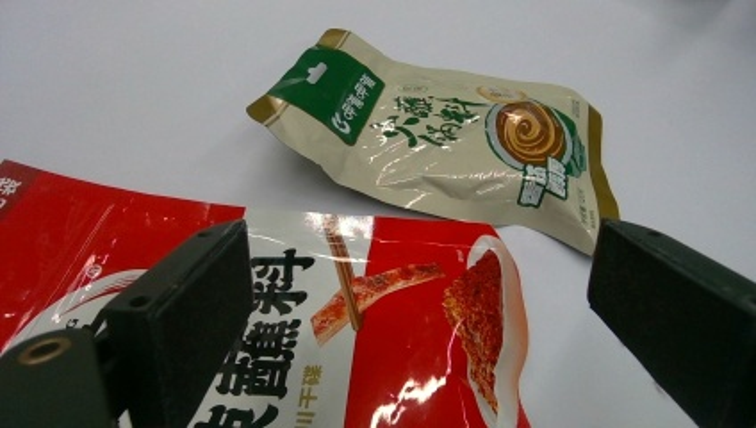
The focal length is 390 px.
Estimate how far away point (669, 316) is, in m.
0.072
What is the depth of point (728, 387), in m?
0.062
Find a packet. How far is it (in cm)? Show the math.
Pixel: (466, 147)
Endpoints: (267, 91), (606, 179)
Size in the image = √((606 − 267)² + (179 − 91)²) = 350 px
Physical size ≈ 17.6 cm
Depth = focal length × physical size / size in the image = 390 × 17.6 / 350 = 19.6 cm
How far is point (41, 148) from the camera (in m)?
0.199
